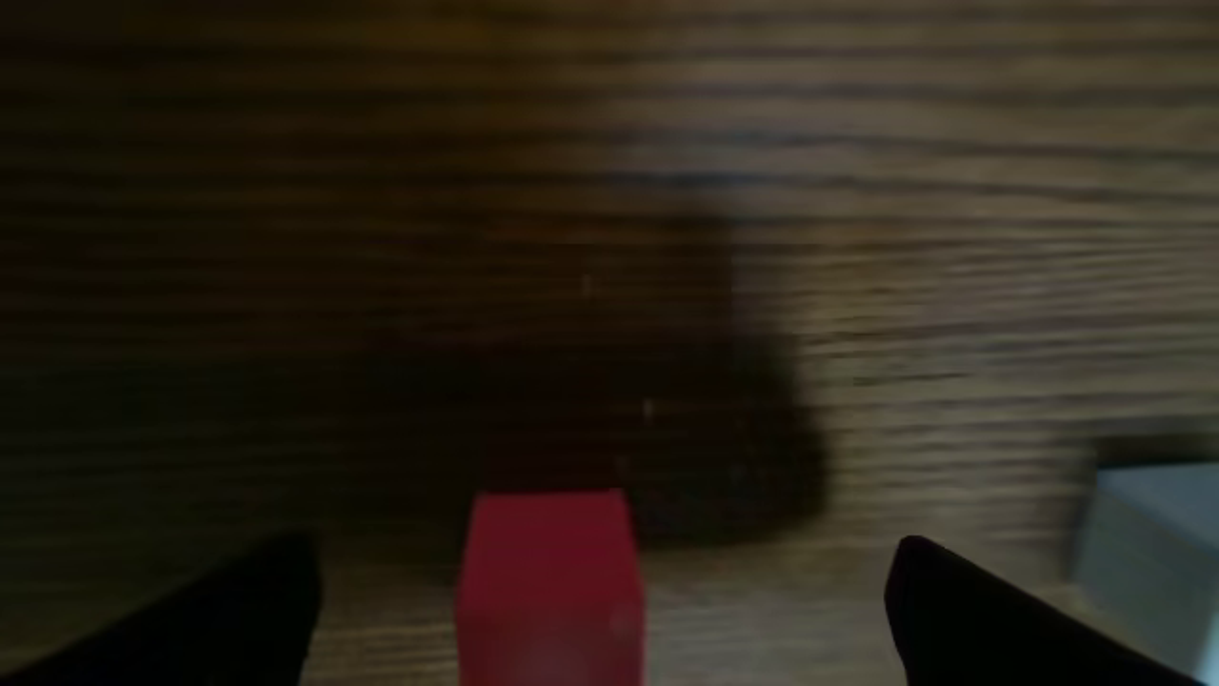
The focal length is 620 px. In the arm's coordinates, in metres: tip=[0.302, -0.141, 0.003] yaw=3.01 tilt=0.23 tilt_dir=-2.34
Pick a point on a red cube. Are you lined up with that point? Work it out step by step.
Red cube: pixel (553, 587)
Going straight down, the gripper lands at: (597, 573)
Offset right in the picture ~ -0.008 m
Offset up in the picture ~ 0.004 m
Picture right, in the arm's axes = (cos(yaw), sin(yaw)) = (cos(3.01), sin(3.01)) = (-0.991, 0.131)
Picture up, in the arm's axes = (-sin(yaw), cos(yaw)) = (-0.131, -0.991)
Move = offset right * picture right + offset up * picture up = -0.008 * (-0.991, 0.131) + 0.004 * (-0.131, -0.991) = (0.007, -0.005) m
Target = tip + move = (0.302, -0.141) + (0.007, -0.005) = (0.309, -0.146) m
Length of the move = sqrt(0.007**2 + (-0.005)**2) = 0.009 m
Lined up (within 0.02 m)? 0.009 < 0.02, so yes
